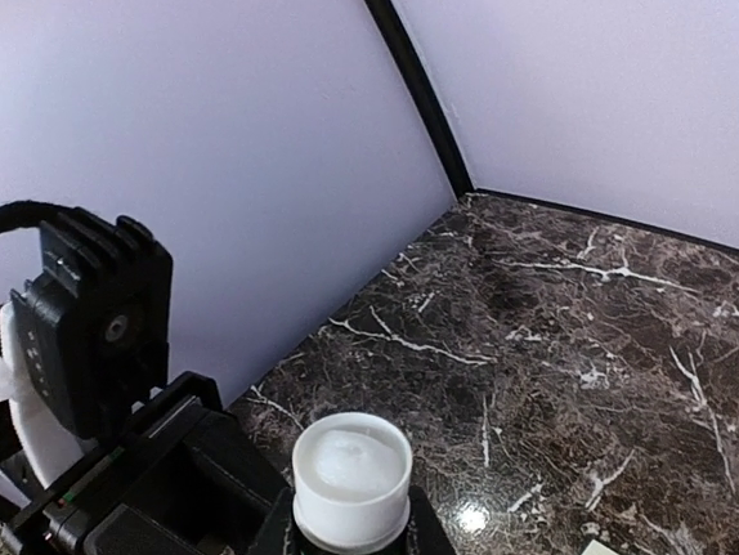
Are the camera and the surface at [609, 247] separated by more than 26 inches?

no

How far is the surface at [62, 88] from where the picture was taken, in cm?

Maybe 42.9 centimetres.

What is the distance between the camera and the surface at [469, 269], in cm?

Depth: 63.2 centimetres.

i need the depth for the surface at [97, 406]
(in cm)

It's about 9.1 centimetres away.

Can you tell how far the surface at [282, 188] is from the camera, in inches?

Maybe 25.4 inches.

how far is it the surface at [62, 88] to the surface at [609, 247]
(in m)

Around 0.742 metres, point to point.

